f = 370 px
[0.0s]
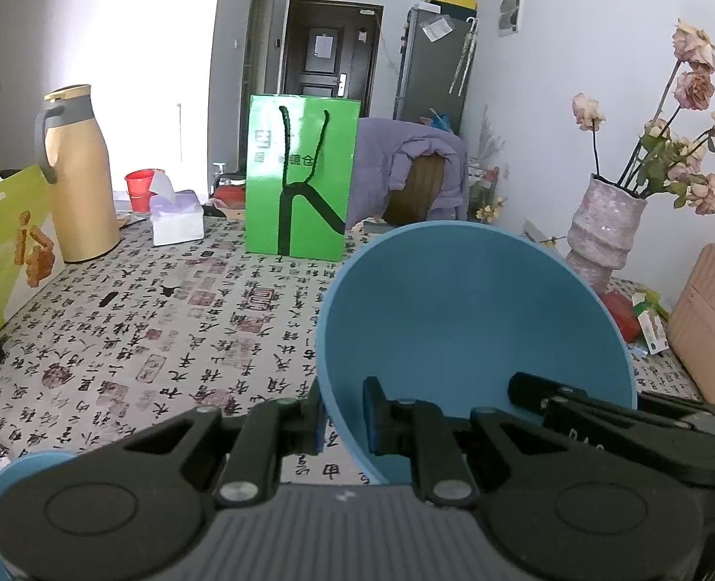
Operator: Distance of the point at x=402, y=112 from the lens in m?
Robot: About 2.99 meters from the camera.
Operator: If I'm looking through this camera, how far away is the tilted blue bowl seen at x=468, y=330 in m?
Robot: Its depth is about 0.21 meters.
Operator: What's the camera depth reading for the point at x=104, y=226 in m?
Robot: About 0.57 meters.
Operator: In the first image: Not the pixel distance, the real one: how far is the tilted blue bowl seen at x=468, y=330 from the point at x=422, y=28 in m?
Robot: I get 3.31 meters.
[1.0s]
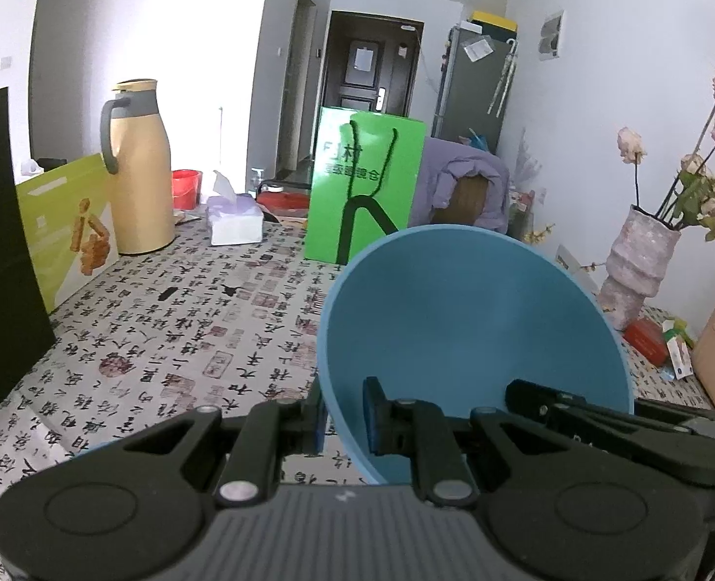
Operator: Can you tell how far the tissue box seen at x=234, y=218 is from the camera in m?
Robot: 0.68 meters.
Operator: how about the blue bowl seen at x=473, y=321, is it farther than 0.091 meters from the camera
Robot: Yes.
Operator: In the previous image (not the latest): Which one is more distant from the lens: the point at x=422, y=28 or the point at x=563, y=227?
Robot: The point at x=422, y=28 is further.
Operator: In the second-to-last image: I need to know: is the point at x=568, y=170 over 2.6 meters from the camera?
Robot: No.
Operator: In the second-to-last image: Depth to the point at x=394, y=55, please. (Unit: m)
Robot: It's roughly 4.17 meters from the lens.
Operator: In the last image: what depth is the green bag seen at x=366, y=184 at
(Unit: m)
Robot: Around 0.62 meters.
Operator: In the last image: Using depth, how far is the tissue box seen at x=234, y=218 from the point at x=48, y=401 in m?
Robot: The distance is about 0.48 meters.
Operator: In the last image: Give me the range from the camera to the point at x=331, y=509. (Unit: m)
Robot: The camera is 0.05 meters from the point at x=331, y=509.
